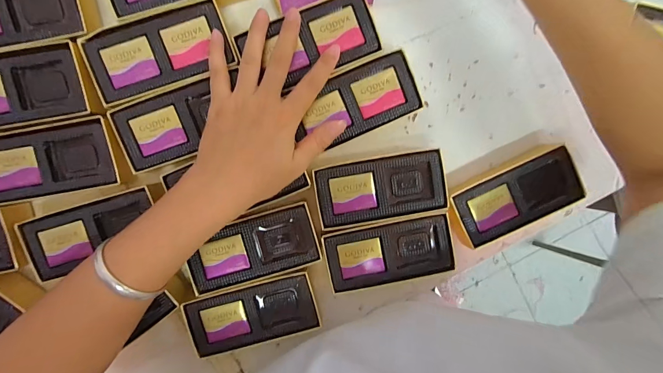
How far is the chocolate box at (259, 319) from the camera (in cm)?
31.0
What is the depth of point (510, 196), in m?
0.292
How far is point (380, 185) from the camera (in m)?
0.286
